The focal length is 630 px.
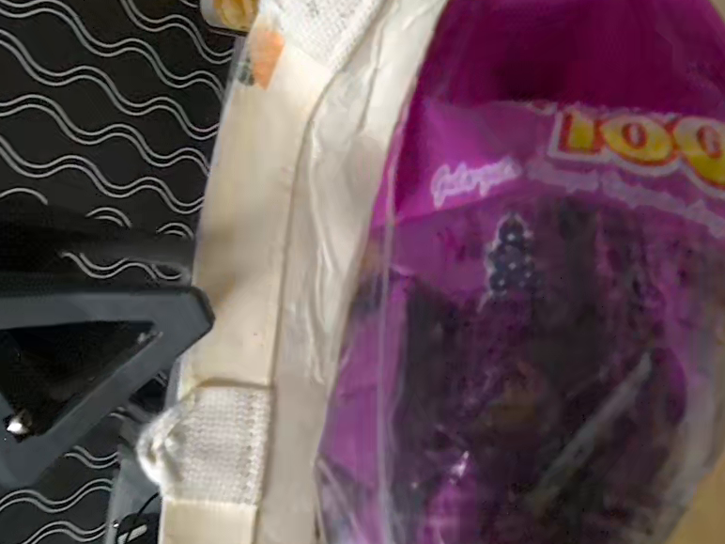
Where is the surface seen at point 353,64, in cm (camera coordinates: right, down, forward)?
(-0.1, -6.7, 23.3)

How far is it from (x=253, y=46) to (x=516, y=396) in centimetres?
18.4

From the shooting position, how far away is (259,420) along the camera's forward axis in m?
0.23

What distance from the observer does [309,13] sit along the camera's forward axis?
220 mm

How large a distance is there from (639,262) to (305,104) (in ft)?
0.58

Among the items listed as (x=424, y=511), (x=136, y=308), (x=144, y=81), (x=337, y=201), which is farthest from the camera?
(x=144, y=81)

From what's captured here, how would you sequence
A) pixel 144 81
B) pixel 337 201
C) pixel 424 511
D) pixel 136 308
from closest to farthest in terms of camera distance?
pixel 424 511
pixel 136 308
pixel 337 201
pixel 144 81

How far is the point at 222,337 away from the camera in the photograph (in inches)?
9.08

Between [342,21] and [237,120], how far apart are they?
0.157 feet

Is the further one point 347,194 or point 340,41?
point 347,194

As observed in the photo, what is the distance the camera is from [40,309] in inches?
8.09

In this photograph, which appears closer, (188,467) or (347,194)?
(188,467)

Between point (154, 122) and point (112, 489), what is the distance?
1.276ft

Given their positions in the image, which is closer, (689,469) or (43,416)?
(689,469)

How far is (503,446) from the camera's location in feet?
0.23

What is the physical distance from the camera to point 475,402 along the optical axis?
7.4cm

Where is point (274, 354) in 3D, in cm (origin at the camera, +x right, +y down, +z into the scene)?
(-3.0, 2.9, 23.4)

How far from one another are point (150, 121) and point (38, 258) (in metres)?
0.53

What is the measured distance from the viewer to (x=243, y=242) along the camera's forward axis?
0.24m

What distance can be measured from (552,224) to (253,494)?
0.558ft

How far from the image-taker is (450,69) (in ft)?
0.32

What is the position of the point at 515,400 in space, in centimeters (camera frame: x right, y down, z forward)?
(1.9, 1.5, 7.3)

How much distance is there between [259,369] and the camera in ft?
0.76
